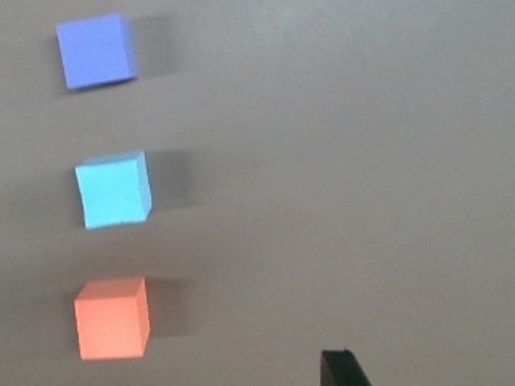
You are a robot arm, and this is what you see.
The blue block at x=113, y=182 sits 0.426 m from the gripper's fingertips.
